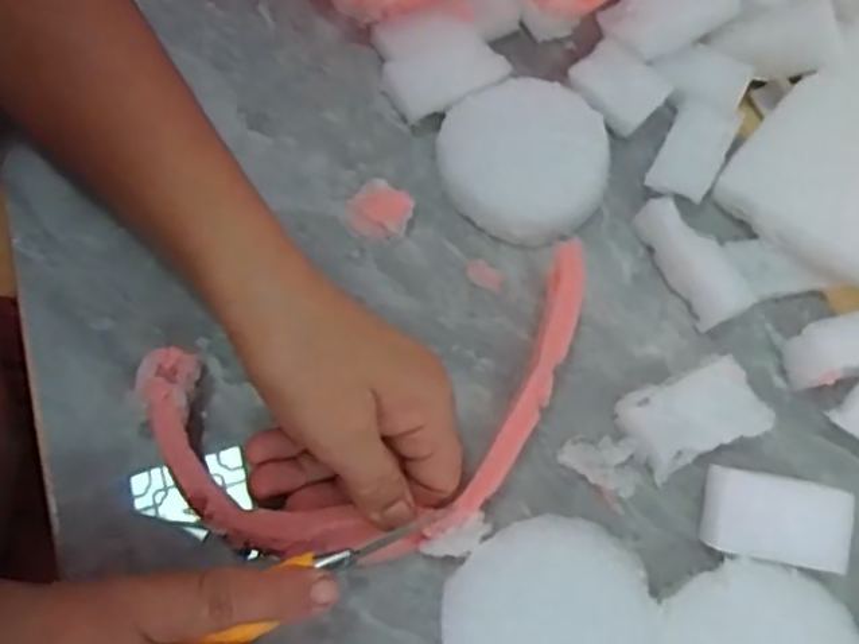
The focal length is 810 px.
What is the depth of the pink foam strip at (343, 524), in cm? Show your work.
Edges: (146, 416), (583, 301)
True size ≈ 17.8 cm
Size in the image = sqrt((583 - 146)^2 + (416 - 301)^2) = 452 px
Depth = focal length * true size / size in the image = 810 * 17.8 / 452 = 31.9 cm
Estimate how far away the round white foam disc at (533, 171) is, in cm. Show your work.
Edges: (435, 159), (609, 159)
True size ≈ 8.1 cm
Size in the image = 609 - 435 = 174 px
Depth = focal length * true size / size in the image = 810 * 8.1 / 174 = 37.7 cm
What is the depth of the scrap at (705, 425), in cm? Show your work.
Edges: (625, 434), (746, 374)
True size ≈ 5.7 cm
Size in the image = sqrt((746 - 625)^2 + (434 - 374)^2) = 135 px
Depth = focal length * true size / size in the image = 810 * 5.7 / 135 = 34.2 cm
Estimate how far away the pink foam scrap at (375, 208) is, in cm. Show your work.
Edges: (345, 208), (414, 208)
True size ≈ 3.2 cm
Size in the image = 414 - 345 = 69 px
Depth = focal length * true size / size in the image = 810 * 3.2 / 69 = 37.6 cm
